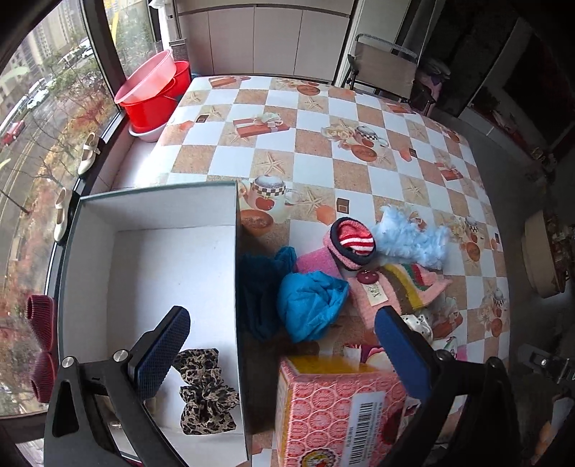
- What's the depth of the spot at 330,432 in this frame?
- 91 millimeters
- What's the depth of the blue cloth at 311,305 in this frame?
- 199 millimeters
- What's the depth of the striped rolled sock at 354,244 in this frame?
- 236 millimeters
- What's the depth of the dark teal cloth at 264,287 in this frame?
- 228 millimeters
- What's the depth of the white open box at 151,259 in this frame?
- 259 millimeters
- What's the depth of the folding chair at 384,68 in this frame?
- 840 millimeters
